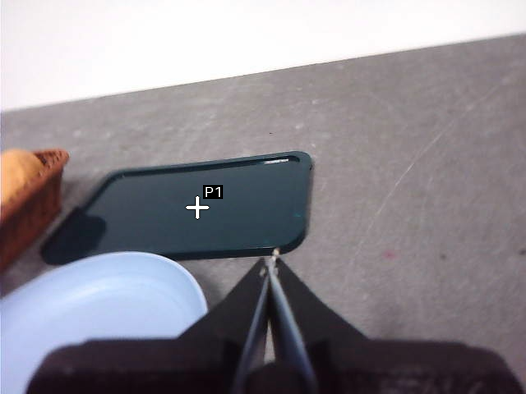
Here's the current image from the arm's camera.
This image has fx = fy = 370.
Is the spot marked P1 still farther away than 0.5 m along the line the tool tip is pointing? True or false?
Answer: False.
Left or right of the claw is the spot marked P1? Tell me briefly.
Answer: Left for the spot marked P1.
